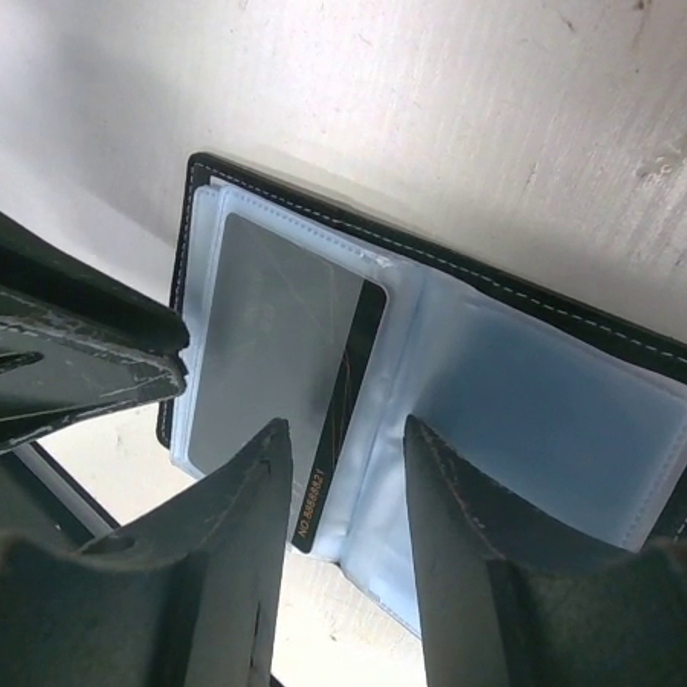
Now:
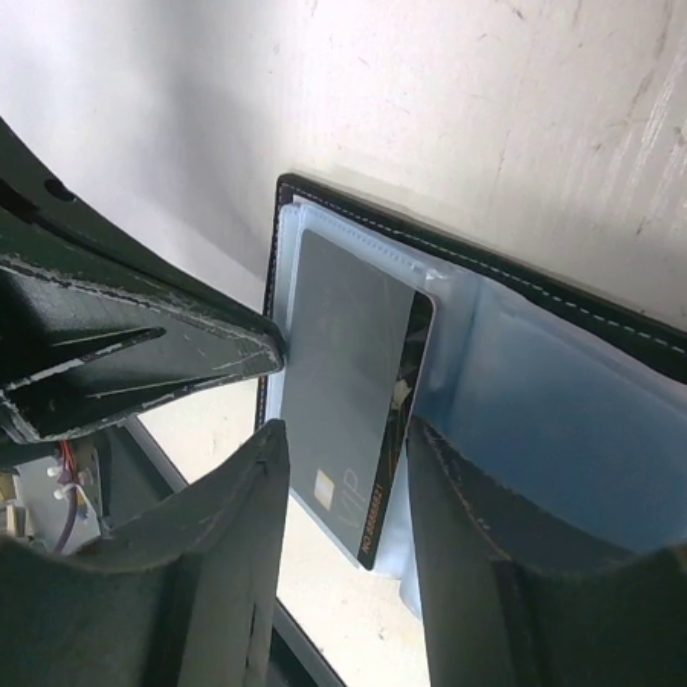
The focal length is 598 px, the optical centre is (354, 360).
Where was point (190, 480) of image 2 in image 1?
[77, 477]
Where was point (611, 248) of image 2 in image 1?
[645, 274]
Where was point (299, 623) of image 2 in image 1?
hidden
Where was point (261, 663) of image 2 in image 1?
on the gripper
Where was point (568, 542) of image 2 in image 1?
on the gripper
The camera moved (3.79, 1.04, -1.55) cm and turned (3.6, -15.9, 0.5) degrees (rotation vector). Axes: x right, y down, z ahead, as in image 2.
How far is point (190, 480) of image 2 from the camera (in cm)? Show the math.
In image 1: (77, 477)
Lens distortion: small
Without the rotation = (77, 477) rotated by (-3.6, 15.9, -0.5) degrees = (259, 507)
Shift in x = 259 − 190 = 69 px
Pixels from centre = 259 − 354 = -95 px
Depth = (focal length × move right − pixels from centre × move ahead) / shift = (598 × 3.79 − (-95) × (-1.55)) / 69 = (2266.42 − 147.25) / 69 = 2119.17 / 69 = 30.7 cm
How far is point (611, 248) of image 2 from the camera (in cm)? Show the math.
In image 1: (645, 274)
Lens distortion: small
Without the rotation = (645, 274) rotated by (-3.6, 15.9, -0.5) degrees = (885, 295)
Shift in x = 885 − 611 = 274 px
Pixels from centre = 885 − 354 = 531 px
Depth = (focal length × move right − pixels from centre × move ahead) / shift = (598 × 3.79 − 531 × (-1.55)) / 274 = (2266.42 − (-823.05)) / 274 = 3089.47 / 274 = 11.3 cm
